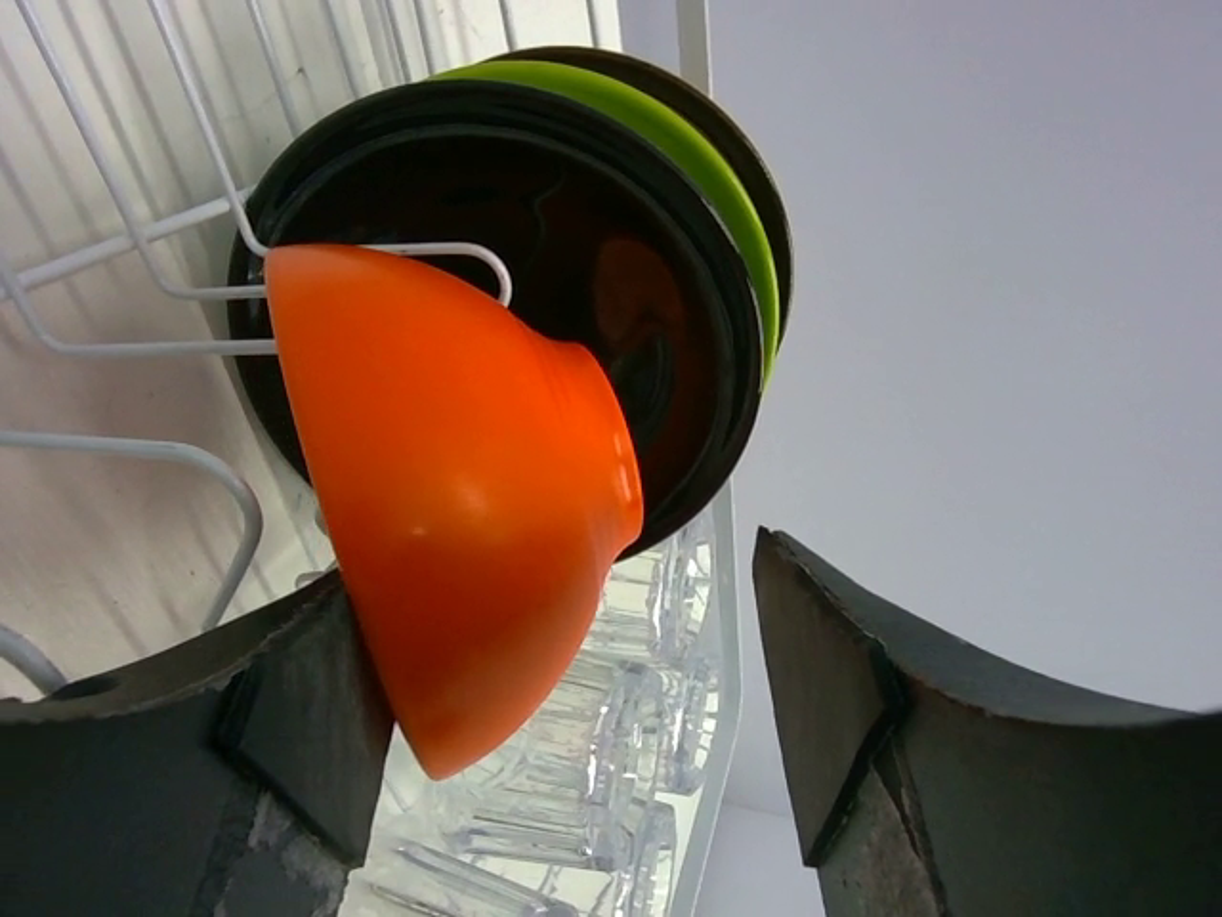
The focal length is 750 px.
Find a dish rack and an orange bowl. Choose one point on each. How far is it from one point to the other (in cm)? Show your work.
Dish rack: pixel (146, 113), depth ≈ 18.4 cm
Orange bowl: pixel (468, 444), depth ≈ 11.6 cm
Difference across the image ≈ 12.7 cm
Depth difference = 18.4 - 11.6 = 6.8 cm
Straight-line distance = √(difference across the image² + depth difference²) = √(12.7² + 6.8²) = 14.4 cm
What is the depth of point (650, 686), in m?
0.25
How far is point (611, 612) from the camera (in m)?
0.28
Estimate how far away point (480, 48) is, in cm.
32.3
